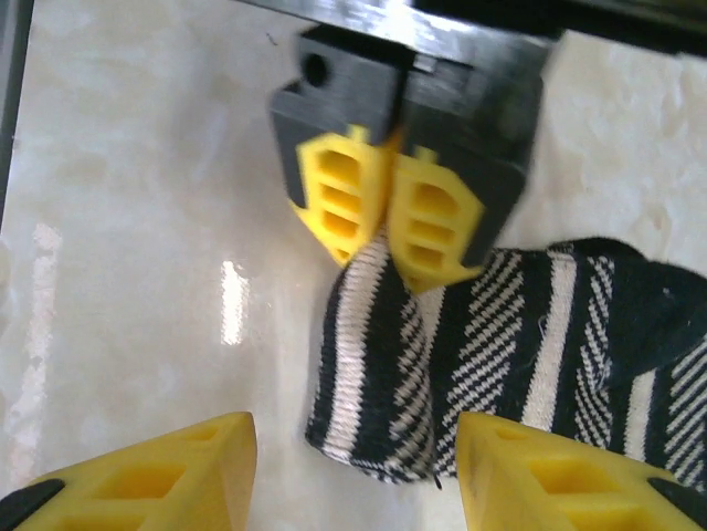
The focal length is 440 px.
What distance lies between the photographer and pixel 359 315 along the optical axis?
117mm

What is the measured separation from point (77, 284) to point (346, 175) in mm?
87

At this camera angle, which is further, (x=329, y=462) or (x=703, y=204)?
(x=703, y=204)

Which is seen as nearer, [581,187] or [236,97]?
[236,97]

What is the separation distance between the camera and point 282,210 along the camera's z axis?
0.149 metres

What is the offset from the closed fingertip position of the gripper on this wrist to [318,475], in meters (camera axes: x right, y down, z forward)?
(-0.011, 0.028, 0.040)

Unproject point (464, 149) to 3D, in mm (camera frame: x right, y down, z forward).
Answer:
(19, -21, 75)

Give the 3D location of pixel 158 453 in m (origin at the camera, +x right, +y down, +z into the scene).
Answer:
(-0.033, 0.030, 0.072)

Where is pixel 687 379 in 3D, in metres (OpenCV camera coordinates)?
(0.134, 0.044, 0.173)

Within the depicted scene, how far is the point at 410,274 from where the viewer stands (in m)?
0.120

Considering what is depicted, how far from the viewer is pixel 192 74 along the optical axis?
15.0 cm

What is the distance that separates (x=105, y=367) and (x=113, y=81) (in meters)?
0.092

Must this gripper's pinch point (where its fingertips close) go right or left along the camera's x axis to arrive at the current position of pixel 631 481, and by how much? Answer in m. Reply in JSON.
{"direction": "right", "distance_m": 0.040}

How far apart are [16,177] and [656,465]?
239mm

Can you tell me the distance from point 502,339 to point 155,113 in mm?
139

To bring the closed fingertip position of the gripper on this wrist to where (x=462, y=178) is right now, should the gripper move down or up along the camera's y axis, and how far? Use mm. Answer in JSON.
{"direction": "up", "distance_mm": 52}

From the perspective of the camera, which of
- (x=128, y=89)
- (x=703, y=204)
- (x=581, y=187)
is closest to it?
(x=128, y=89)

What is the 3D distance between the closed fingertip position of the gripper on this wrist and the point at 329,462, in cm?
4.9

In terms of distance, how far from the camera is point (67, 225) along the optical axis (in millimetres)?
127

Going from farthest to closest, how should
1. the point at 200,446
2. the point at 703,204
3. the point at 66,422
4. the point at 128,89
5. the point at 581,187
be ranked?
the point at 703,204 → the point at 581,187 → the point at 128,89 → the point at 66,422 → the point at 200,446

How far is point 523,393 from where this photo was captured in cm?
14.7

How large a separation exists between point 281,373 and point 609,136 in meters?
0.191

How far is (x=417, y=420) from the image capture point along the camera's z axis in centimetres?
11.5

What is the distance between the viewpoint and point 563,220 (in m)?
0.188

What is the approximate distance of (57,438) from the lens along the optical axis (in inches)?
4.53

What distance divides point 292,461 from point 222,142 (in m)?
0.107
